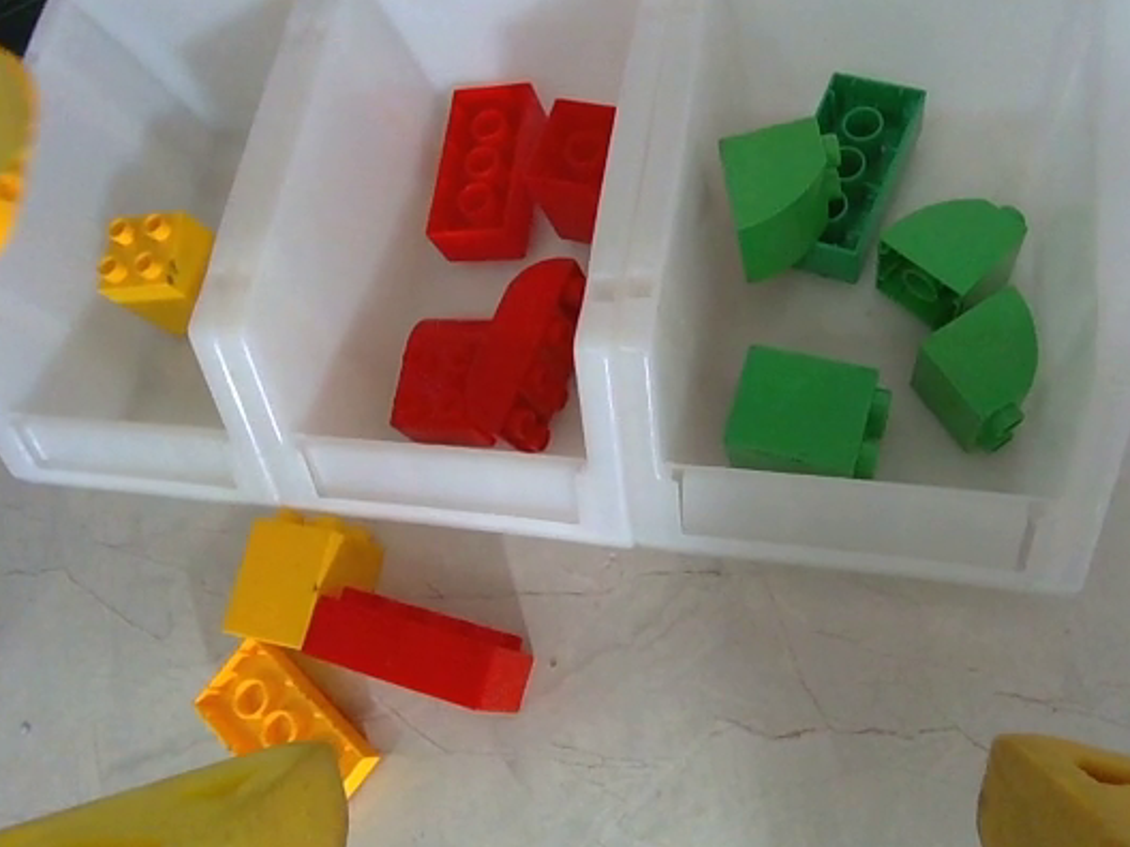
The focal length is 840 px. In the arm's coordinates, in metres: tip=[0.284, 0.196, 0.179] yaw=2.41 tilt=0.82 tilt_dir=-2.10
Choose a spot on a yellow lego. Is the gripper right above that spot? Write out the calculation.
Yellow lego: at (260, 702)
Going straight down, the gripper lands at: (781, 770)
Offset right in the image ~ -0.173 m
Offset up in the image ~ 0.022 m
Image right, in the arm's axes = (cos(yaw), sin(yaw)) = (cos(2.41), sin(2.41)) = (-0.744, 0.668)
Image up, in the arm's axes = (-sin(yaw), cos(yaw)) = (-0.668, -0.744)
Move = offset right * image right + offset up * image up = -0.173 * (-0.744, 0.668) + 0.022 * (-0.668, -0.744) = (0.114, -0.132) m
Goal = tip + move = (0.284, 0.196) + (0.114, -0.132) = (0.398, 0.064) m
Distance to move = sqrt(0.114**2 + (-0.132)**2) = 0.174 m
Lined up (within 0.02 m)? 0.174 >= 0.02, so no
